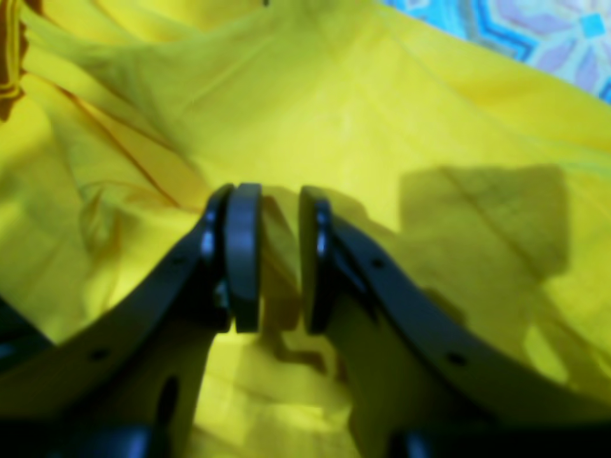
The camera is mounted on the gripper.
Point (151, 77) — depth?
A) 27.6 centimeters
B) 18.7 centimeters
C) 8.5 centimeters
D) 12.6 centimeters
D

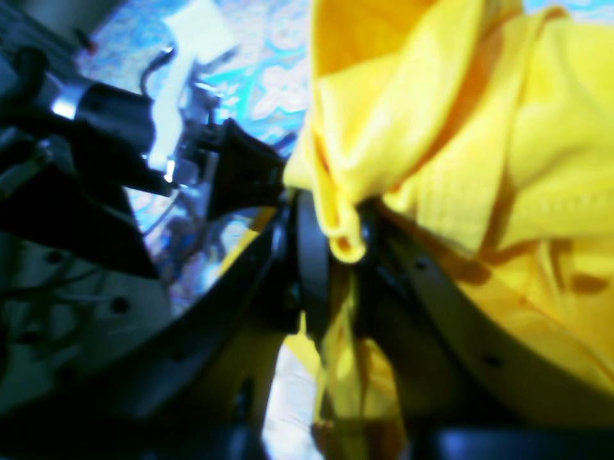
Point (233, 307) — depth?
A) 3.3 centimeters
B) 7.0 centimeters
B

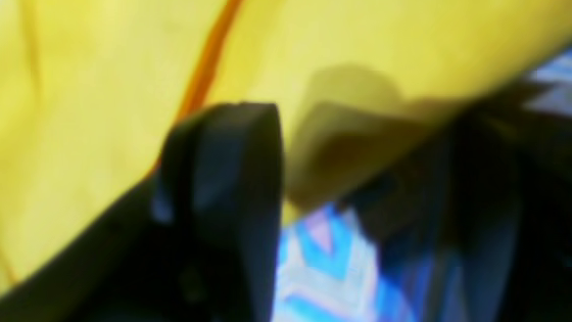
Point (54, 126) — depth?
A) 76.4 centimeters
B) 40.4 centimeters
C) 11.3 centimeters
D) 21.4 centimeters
D

